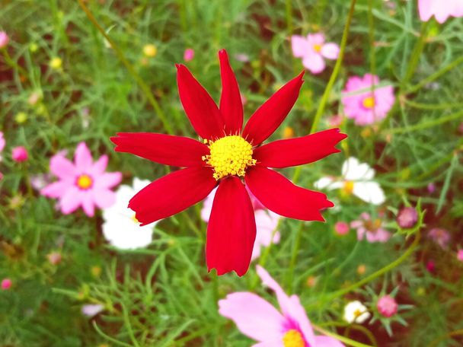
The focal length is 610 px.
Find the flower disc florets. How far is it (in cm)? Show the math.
Position in the image: (229, 156)
Opposite edges: (203, 160), (252, 152)
Size in the image = sqrt((252 - 203)^2 + (160 - 152)^2) = 50 px
Physical size ≈ 1.6 cm
Distance = focal length * physical size / size in the image = 610 * 1.6 / 50 = 19.5 cm
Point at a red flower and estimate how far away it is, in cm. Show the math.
Position in the image: (230, 166)
Opposite edges: (132, 198), (337, 150)
Size in the image = sqrt((337 - 132)^2 + (198 - 150)^2) = 211 px
Physical size ≈ 6.7 cm
Distance = focal length * physical size / size in the image = 610 * 6.7 / 211 = 19.4 cm
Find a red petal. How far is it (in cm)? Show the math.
Position in the image: (231, 228)
Opposite edges: (228, 272), (234, 176)
Size in the image = sqrt((234 - 228)^2 + (272 - 176)^2) = 96 px
Physical size ≈ 3.0 cm
Distance = focal length * physical size / size in the image = 610 * 3.0 / 96 = 19.1 cm
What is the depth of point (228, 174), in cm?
19.7
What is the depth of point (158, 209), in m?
0.184
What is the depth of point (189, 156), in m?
0.197
